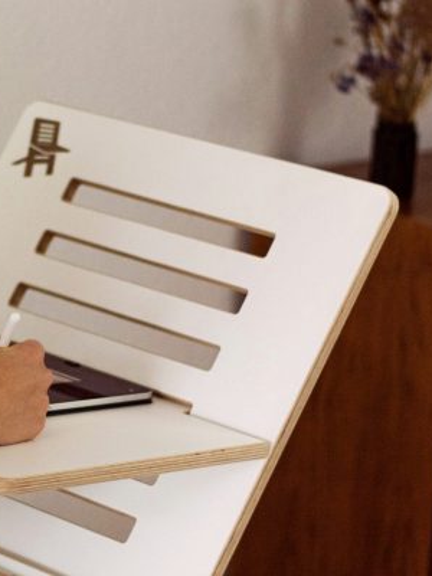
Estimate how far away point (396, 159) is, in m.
2.82
